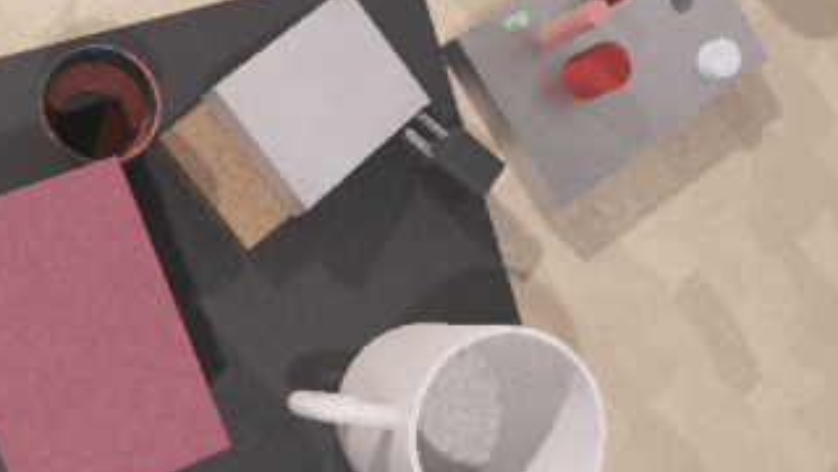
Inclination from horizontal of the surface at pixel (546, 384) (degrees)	90 degrees
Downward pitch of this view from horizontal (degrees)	68 degrees
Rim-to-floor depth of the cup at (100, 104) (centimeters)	5.2 centimeters
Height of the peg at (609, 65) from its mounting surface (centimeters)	2.4 centimeters
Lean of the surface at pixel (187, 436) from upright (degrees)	90 degrees
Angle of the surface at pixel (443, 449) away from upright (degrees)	90 degrees
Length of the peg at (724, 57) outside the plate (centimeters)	0.8 centimeters
